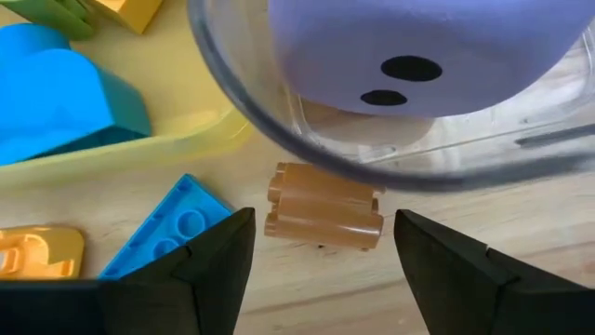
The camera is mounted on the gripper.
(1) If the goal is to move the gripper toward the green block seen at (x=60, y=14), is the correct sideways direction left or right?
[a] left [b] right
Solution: a
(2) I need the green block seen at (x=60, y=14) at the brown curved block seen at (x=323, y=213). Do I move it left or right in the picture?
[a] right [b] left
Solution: a
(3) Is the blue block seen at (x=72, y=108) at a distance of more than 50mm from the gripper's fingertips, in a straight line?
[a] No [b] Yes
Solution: b
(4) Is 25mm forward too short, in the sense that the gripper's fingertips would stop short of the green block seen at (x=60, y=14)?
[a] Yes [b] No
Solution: a
